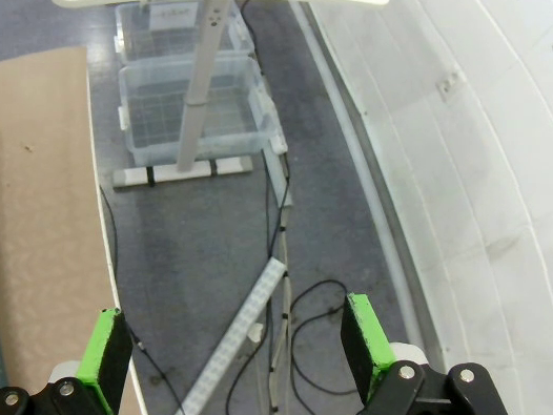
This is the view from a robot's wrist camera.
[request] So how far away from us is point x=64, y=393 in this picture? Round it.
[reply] About 0.08 metres from the camera.
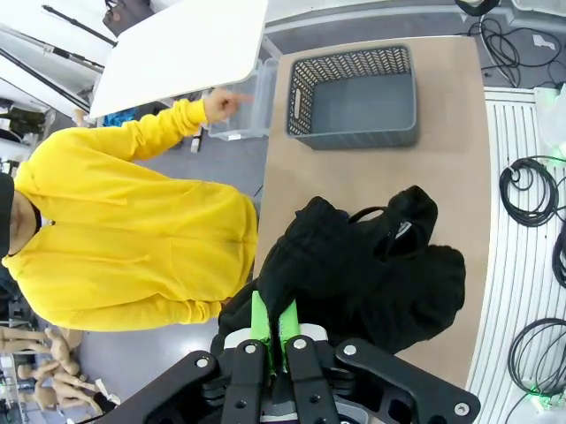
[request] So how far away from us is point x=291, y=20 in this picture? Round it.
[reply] About 2.00 metres from the camera.
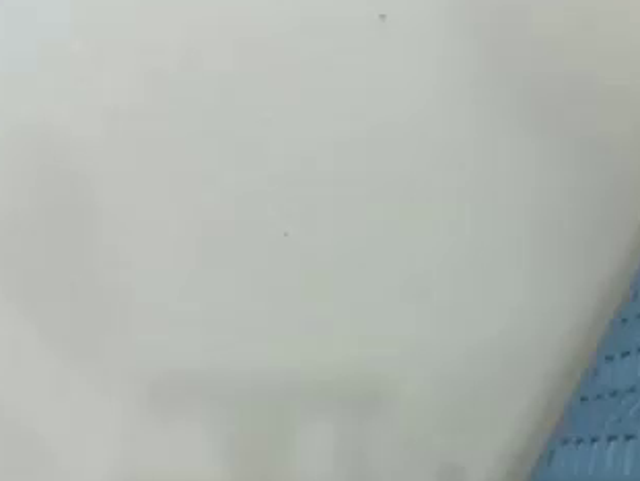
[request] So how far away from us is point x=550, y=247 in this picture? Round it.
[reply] About 0.27 metres from the camera.
